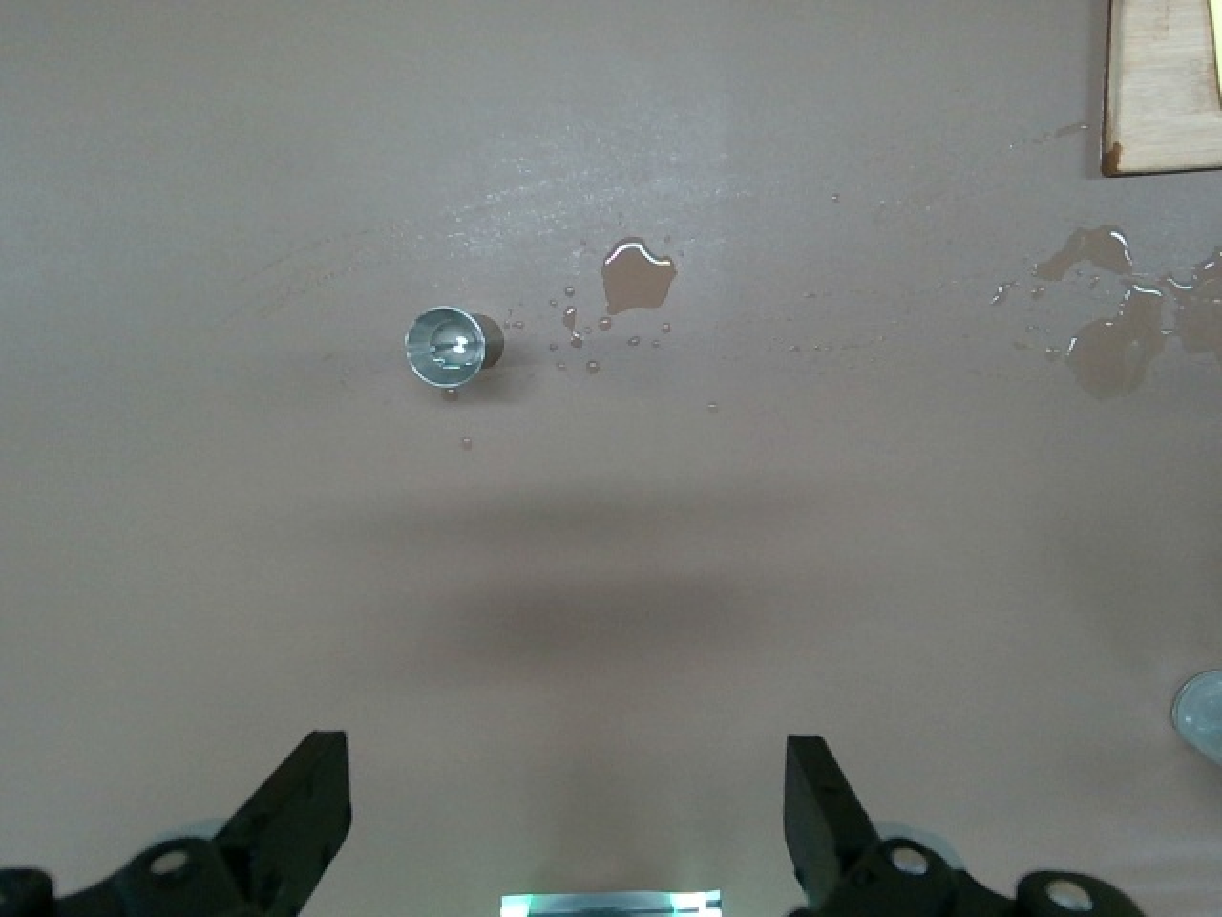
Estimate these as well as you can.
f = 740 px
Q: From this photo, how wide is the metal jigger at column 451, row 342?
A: about 5.3 centimeters
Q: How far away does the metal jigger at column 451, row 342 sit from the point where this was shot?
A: about 44.9 centimeters
